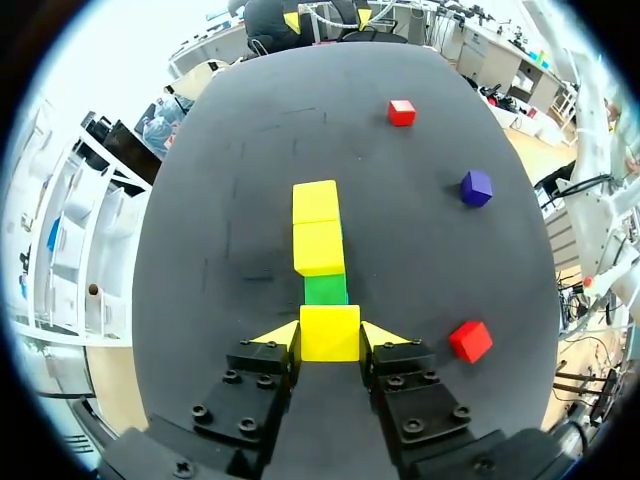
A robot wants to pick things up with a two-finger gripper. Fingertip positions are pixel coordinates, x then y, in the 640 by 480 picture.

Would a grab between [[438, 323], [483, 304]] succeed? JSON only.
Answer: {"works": false, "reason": "slips"}

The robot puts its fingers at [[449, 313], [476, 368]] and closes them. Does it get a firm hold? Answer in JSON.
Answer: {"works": true}

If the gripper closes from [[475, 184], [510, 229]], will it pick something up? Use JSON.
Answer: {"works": false, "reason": "finger_hits_object"}

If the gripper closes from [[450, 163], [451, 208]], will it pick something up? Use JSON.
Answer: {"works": false, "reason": "misses"}

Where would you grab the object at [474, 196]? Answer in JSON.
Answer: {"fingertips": [[450, 187], [493, 199]]}

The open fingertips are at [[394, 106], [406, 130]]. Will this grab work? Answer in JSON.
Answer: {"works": true}

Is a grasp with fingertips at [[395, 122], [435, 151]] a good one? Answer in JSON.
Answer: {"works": false, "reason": "finger_hits_object"}

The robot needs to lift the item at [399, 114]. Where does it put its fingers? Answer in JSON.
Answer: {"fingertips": [[383, 117], [415, 117]]}

